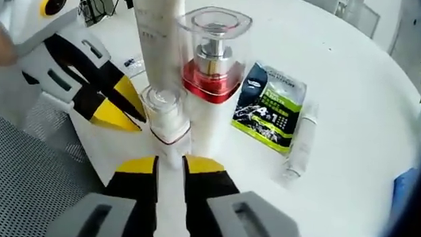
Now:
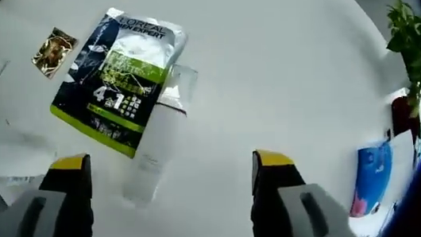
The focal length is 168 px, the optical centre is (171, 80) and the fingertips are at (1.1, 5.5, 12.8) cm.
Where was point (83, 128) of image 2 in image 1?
[250, 131]
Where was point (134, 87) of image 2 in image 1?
[282, 111]
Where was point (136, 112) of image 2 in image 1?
[285, 126]
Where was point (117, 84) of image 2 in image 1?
[273, 108]
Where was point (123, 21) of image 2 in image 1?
[268, 70]
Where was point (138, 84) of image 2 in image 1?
[285, 110]
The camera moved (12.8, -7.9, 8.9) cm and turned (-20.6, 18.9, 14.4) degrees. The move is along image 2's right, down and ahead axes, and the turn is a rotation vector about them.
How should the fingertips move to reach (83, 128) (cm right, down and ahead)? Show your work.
In image 1: (250, 131)
Lens distortion: too large to triangulate
Estimated depth ≈ 14.9 cm
Right of the camera ≈ -9.0 cm
Down from the camera ≈ 4.9 cm
From the fingertips = (right, down, depth) - fingertips = (-9.0, 4.9, 14.9) - (1.1, 5.5, 12.8) = (-10.1, -0.6, 2.1) cm
If I closed now, would that point be between the fingertips? no
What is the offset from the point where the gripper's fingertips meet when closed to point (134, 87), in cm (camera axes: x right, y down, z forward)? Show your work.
In image 1: (282, 111)
Lens distortion: too large to triangulate
Estimated depth ≈ 16.6 cm
Right of the camera = (x - centre x) × depth / focal length = (134 - 171) × 16.6 / 168 = -3.7 cm
Down from the camera = (y - centre y) × depth / focal length = (87 - 80) × 16.6 / 168 = 0.7 cm
From the fingertips = (right, down, depth) - fingertips = (-3.7, 0.7, 16.6) - (1.1, 5.5, 12.8) = (-4.8, -4.8, 3.8) cm
If I closed now, would that point be between the fingertips? no
